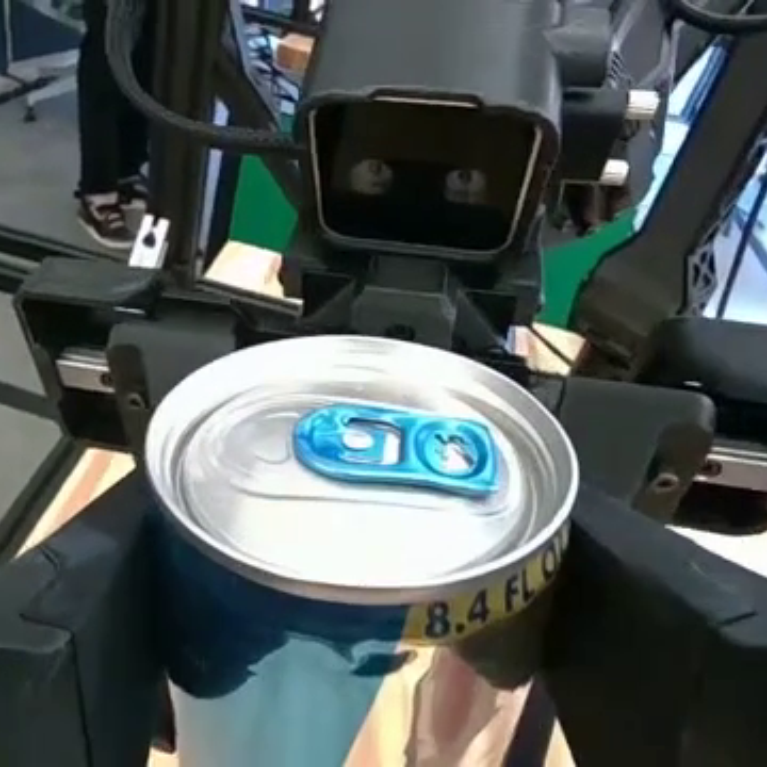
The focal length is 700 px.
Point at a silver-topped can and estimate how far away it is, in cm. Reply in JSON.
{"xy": [363, 469], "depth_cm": 8.4}
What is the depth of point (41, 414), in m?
1.705
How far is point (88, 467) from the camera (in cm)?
45.6
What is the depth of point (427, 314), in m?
0.150
